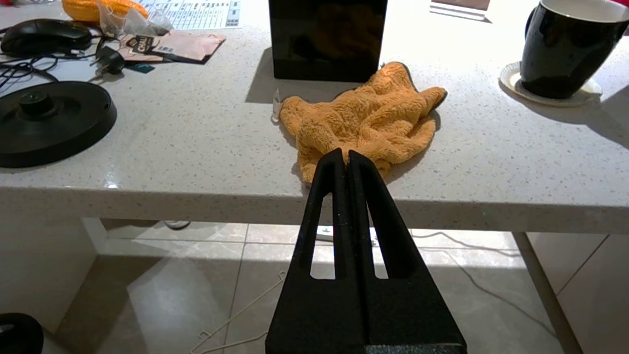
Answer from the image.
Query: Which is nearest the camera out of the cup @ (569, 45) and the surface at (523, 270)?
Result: The cup @ (569, 45).
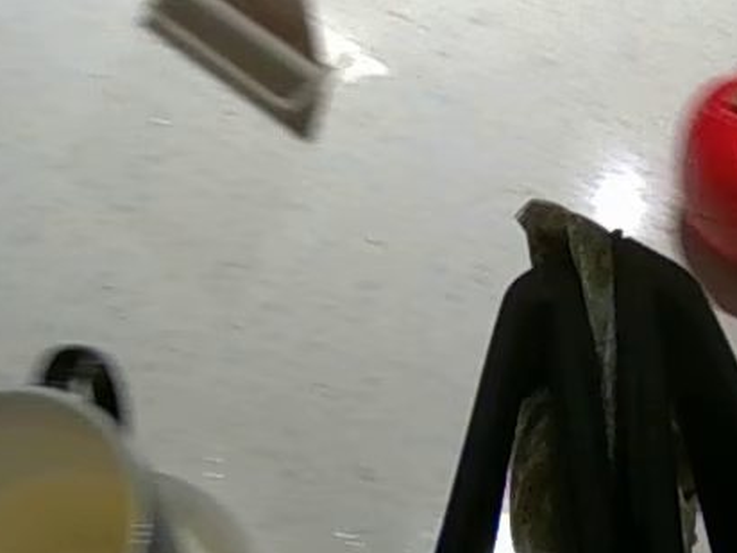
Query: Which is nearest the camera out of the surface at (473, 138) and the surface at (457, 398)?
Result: The surface at (457, 398).
